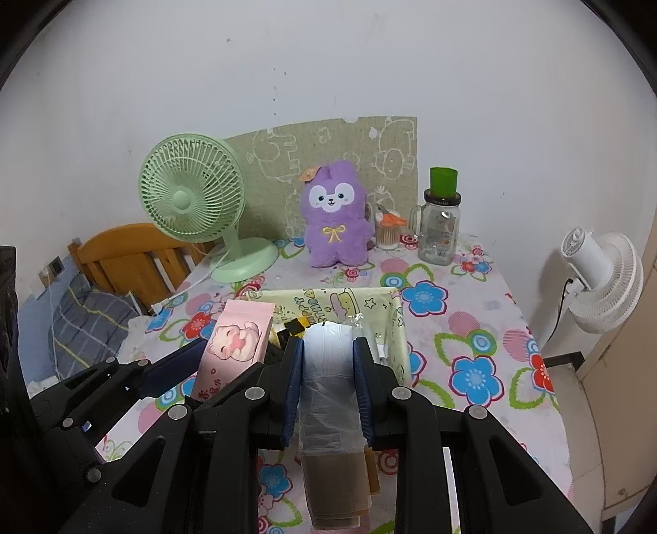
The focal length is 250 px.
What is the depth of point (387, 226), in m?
0.506
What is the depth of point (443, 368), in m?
0.293
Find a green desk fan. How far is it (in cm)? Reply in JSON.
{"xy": [190, 178], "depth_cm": 34.4}
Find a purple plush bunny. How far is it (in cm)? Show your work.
Pixel: (338, 232)
Opposite edges: (304, 219), (364, 211)
Apparent size = √((364 − 304)² + (219 − 211)²) = 61 px
True size ≈ 12.0 cm
Distance = focal length × true size ÷ apparent size = 250 × 12.0 ÷ 61 = 49.2 cm
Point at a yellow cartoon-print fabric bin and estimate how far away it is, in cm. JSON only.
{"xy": [380, 304], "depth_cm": 29.8}
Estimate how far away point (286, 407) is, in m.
0.073
